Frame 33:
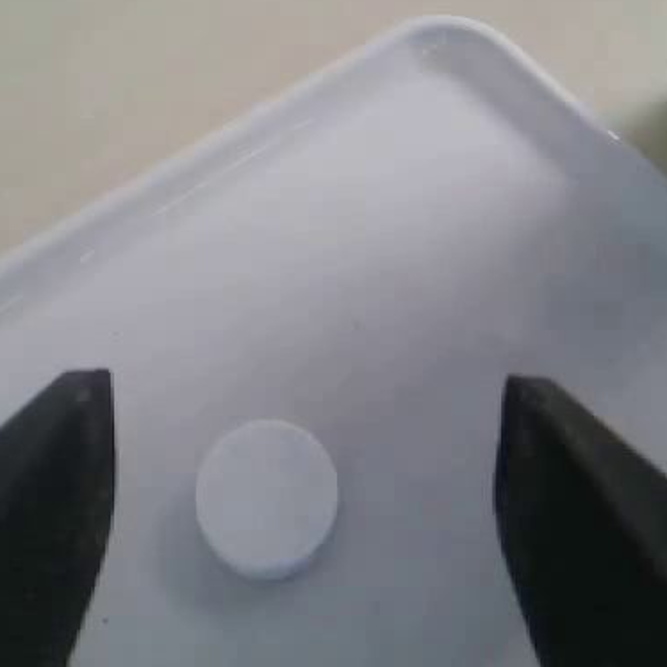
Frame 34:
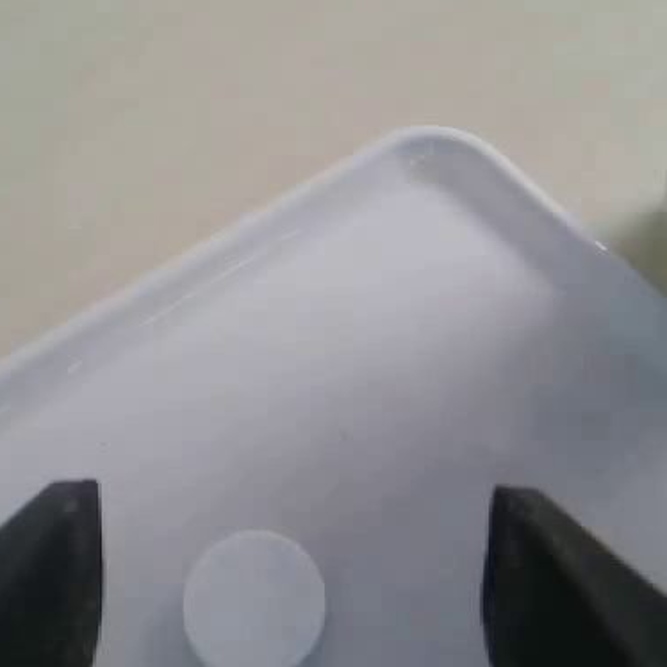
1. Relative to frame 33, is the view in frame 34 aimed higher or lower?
higher
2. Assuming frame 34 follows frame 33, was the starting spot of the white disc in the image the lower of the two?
no
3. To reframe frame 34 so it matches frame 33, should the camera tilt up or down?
down
